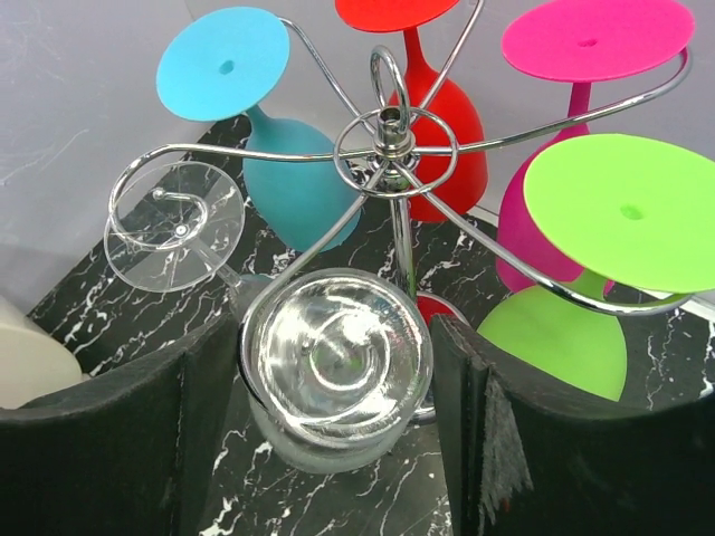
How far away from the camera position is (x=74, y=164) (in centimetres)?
57.1

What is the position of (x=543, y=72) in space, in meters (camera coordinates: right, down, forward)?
(0.078, -0.084, 0.184)

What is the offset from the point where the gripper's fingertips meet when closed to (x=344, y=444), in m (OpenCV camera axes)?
(0.004, 0.034, -0.020)

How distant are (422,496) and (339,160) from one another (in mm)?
350

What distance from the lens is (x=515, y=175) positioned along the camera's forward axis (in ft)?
0.867

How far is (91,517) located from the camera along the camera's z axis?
0.065 meters

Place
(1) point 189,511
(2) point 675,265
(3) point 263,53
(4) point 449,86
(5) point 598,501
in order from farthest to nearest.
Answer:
1. (4) point 449,86
2. (3) point 263,53
3. (2) point 675,265
4. (1) point 189,511
5. (5) point 598,501

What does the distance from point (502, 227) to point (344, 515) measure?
1.030 feet

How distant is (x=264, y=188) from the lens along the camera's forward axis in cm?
29.5

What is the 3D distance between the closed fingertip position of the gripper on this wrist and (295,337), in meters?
0.017

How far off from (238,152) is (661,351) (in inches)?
18.11

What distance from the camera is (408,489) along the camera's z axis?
42.1 cm

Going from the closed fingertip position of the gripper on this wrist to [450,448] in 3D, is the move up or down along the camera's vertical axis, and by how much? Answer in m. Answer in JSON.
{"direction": "down", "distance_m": 0.031}

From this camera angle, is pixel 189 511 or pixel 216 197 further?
pixel 216 197

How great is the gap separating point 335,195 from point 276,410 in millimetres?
205

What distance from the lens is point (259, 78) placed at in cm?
21.8

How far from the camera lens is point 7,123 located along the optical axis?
0.491 m

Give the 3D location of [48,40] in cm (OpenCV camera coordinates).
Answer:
(-34.8, -26.0, 48.8)

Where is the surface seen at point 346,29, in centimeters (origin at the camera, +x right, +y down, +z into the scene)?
(-1.3, -26.6, 47.8)

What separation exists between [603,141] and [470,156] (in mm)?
152

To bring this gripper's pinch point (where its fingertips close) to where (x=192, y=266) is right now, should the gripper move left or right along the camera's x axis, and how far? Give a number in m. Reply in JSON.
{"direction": "left", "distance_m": 0.059}

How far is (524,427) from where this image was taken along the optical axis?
0.070 m

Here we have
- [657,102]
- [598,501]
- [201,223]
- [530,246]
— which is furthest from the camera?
[657,102]

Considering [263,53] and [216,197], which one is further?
[263,53]

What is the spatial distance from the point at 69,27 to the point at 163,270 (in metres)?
0.499

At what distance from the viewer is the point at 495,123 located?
466 mm

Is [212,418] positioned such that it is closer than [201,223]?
Yes
